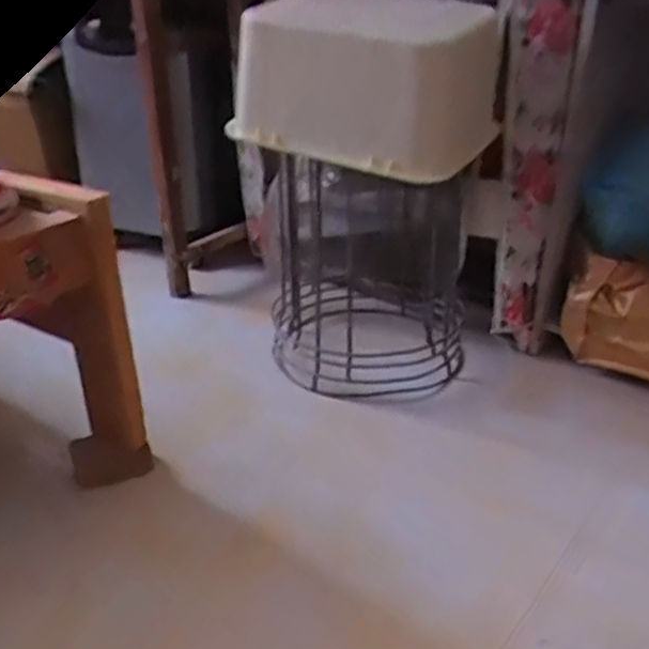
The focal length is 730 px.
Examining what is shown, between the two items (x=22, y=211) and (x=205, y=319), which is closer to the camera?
(x=22, y=211)

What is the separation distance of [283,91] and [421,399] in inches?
19.71

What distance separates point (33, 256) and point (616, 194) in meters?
0.794

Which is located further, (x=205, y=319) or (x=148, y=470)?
(x=205, y=319)

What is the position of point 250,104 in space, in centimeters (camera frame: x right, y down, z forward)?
(-10.8, -32.1, 106.9)

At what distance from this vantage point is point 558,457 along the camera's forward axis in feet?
3.432

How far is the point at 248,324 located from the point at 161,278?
25.8cm

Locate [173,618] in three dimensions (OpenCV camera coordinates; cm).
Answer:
(-17.5, 34.0, 83.2)

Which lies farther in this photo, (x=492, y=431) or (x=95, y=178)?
(x=95, y=178)

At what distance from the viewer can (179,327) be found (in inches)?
56.37

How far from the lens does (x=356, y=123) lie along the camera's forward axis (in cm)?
99.7

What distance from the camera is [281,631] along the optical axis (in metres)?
0.820

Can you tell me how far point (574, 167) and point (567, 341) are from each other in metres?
0.290

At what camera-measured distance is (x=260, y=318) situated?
1.324 meters

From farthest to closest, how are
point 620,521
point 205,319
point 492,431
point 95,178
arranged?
point 95,178 > point 205,319 > point 492,431 > point 620,521

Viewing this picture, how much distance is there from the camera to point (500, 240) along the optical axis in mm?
1170

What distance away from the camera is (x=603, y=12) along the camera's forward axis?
3.226 feet

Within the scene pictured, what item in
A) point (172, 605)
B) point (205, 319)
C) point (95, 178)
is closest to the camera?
point (172, 605)

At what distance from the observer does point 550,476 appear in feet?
3.370

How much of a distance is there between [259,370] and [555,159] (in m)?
0.593

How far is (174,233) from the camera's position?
1.440 m

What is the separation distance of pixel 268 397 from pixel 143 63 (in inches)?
24.91

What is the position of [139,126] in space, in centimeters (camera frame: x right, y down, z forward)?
(-34.9, -37.3, 137.6)
